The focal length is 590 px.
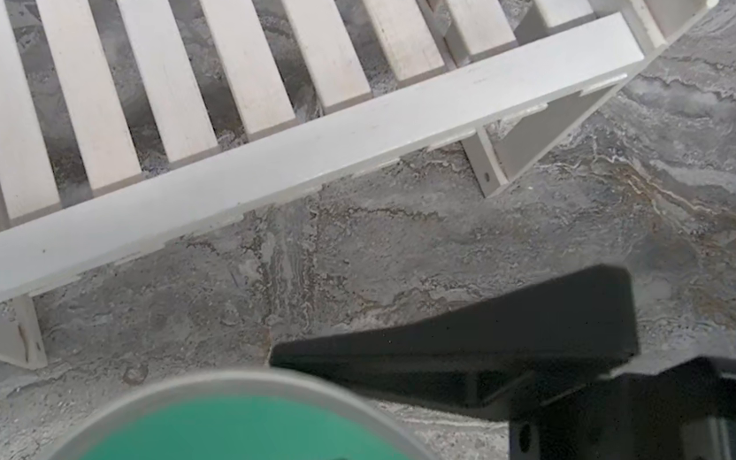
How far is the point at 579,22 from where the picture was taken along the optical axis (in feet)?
0.863

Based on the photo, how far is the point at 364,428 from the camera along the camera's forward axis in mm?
88

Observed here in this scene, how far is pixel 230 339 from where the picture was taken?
32.7cm

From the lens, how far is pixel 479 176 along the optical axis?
1.253 ft

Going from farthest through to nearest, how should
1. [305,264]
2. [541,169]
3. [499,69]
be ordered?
[541,169] → [305,264] → [499,69]

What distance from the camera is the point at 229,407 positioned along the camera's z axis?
0.086 m

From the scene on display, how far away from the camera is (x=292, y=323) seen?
1.106 ft

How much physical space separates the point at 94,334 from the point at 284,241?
122mm

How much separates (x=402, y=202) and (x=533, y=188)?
0.080m

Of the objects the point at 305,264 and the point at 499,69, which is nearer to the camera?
the point at 499,69

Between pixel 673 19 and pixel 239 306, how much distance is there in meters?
0.226

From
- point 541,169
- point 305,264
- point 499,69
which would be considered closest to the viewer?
point 499,69

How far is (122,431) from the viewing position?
82 millimetres

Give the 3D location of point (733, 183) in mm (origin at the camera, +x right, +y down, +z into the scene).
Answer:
(211, -22, 419)

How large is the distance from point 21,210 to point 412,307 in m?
0.222

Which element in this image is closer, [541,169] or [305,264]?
[305,264]

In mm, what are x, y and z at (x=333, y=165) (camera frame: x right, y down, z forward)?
(-14, -20, 216)

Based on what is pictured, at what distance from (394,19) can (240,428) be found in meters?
0.196

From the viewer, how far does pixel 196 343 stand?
32.2 centimetres

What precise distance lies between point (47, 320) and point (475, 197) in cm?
26.2

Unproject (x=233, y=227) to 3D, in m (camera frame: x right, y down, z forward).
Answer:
(-0.082, -0.001, 0.346)

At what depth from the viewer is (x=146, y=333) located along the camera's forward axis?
12.49 inches
